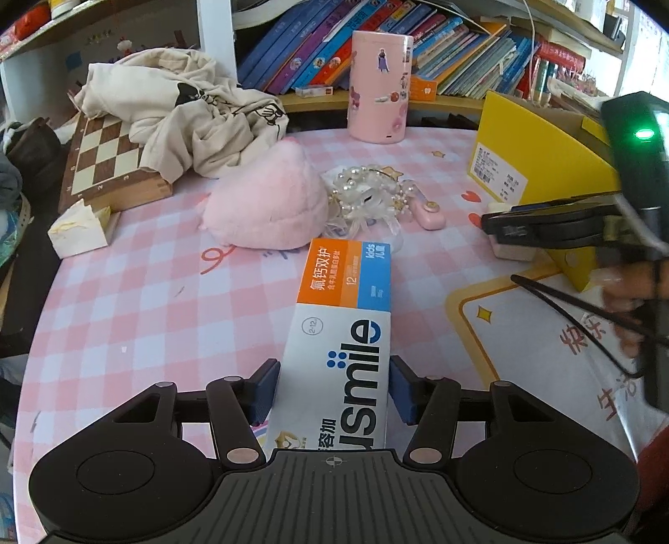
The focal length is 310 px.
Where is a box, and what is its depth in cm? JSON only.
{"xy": [330, 397], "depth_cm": 12.0}
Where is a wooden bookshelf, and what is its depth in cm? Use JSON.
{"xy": [454, 104], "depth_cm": 47.5}
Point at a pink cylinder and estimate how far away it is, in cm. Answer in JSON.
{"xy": [379, 55], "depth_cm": 30.9}
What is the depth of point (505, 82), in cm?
50.2
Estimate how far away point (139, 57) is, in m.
0.258
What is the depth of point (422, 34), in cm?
40.7
